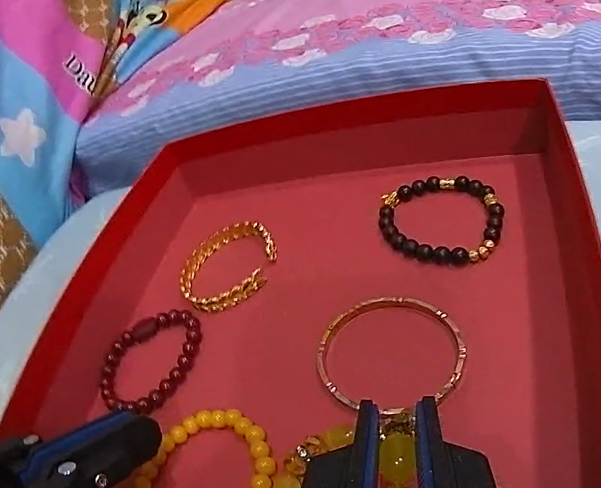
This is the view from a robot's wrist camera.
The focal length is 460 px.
the point at (329, 329) observed depth: 19.5 centimetres
the point at (15, 356) observed depth: 29.3 centimetres
the point at (113, 252) observed depth: 25.3 centimetres
the point at (484, 248) observed depth: 19.1 centimetres
the point at (66, 199) observed depth: 46.2 centimetres
the point at (454, 308) observed depth: 18.1 centimetres
